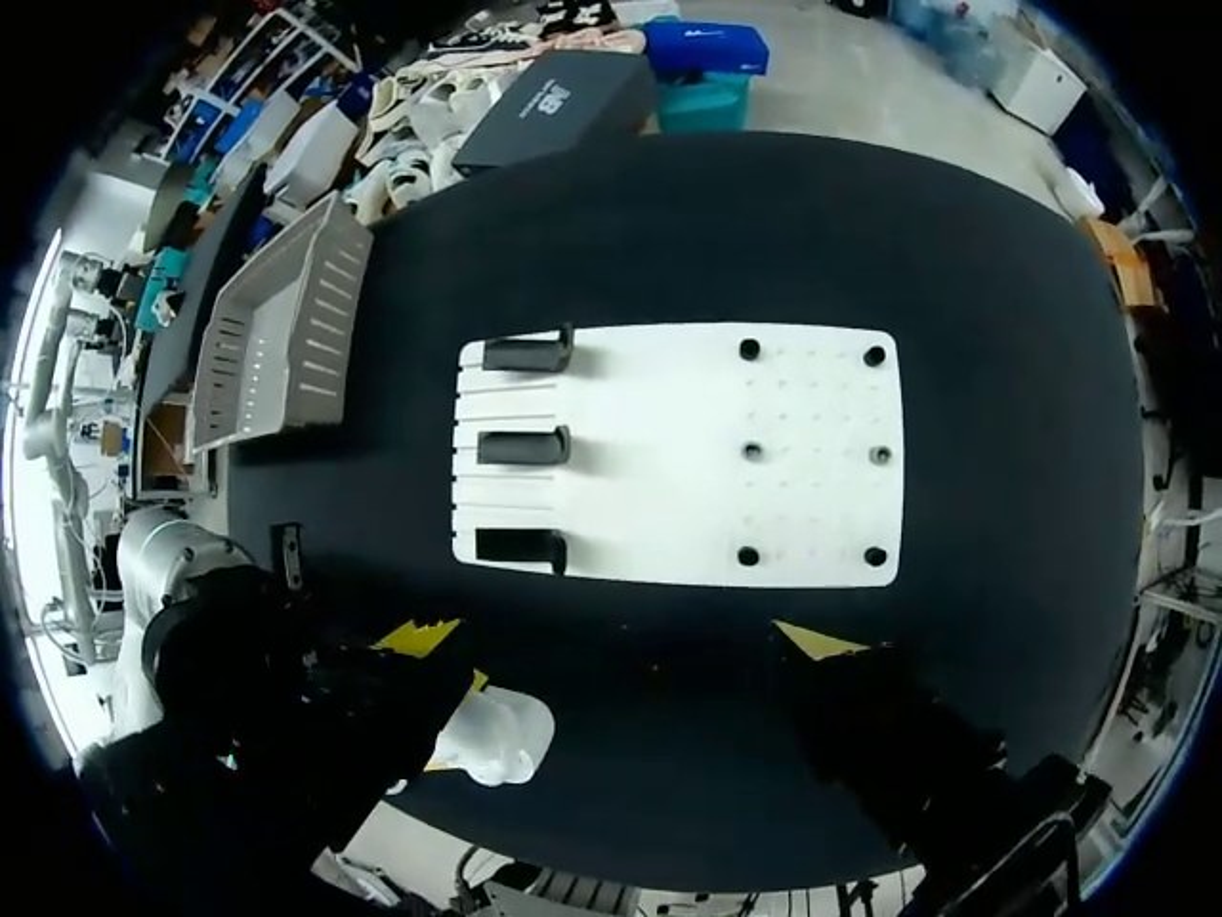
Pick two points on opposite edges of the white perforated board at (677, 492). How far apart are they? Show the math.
Physical size ≈ 15.7 cm
Opposite edges: (674, 584), (683, 326)
Size in the image = sqrt((683 - 674)^2 + (584 - 326)^2) = 258 px
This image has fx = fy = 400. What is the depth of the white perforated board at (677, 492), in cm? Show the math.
Distance = focal length * physical size / size in the image = 400 * 15.7 / 258 = 24.3 cm
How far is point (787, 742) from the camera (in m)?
0.224
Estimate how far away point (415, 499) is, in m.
0.291
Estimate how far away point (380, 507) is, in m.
0.301
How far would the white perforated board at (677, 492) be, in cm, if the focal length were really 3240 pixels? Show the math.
Distance = focal length * physical size / size in the image = 3240 * 15.7 / 258 = 197.2 cm
